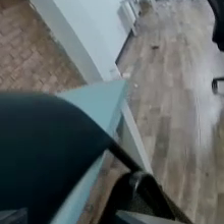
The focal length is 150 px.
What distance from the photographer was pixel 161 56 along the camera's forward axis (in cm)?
212.1

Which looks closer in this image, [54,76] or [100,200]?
[100,200]

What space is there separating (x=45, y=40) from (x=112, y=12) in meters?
2.018

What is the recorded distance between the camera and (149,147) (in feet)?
3.737

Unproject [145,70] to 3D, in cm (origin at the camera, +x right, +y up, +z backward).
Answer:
(43.3, 51.5, -199.1)

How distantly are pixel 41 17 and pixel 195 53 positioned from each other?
5.744ft

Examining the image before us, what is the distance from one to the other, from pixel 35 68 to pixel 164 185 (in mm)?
1236

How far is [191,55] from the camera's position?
6.094ft

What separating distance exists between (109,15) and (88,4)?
0.653 m

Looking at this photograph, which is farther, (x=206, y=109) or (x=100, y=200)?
(x=206, y=109)

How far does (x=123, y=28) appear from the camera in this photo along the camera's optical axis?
3084 mm

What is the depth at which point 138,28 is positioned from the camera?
11.880 feet

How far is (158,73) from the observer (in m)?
1.831

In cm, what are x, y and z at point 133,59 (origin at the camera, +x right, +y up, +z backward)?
(34.5, 79.1, -239.1)

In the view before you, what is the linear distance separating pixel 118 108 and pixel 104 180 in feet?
2.802

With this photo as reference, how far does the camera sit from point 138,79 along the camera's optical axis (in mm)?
1894

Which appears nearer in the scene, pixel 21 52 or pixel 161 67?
pixel 21 52

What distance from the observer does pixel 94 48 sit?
1545mm

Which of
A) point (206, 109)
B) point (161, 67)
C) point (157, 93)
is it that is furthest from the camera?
point (161, 67)

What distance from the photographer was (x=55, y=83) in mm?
1293

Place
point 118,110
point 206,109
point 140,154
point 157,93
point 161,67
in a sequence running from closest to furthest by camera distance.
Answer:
point 118,110 → point 140,154 → point 206,109 → point 157,93 → point 161,67

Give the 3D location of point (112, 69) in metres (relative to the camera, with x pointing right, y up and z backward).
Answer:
(0.014, 0.453, -1.684)

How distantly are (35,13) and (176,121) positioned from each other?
1.488 metres
